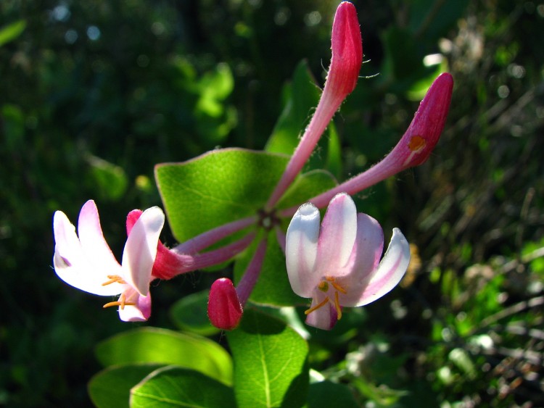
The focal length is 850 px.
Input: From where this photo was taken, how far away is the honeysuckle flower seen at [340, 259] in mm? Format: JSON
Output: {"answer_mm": 113}
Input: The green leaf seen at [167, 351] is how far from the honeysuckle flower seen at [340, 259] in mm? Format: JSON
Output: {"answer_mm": 58}
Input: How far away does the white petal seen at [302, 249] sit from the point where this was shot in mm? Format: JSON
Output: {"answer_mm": 111}
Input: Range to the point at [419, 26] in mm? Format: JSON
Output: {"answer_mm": 196}
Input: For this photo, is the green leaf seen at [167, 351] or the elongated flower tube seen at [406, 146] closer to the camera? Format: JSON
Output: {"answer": "elongated flower tube"}
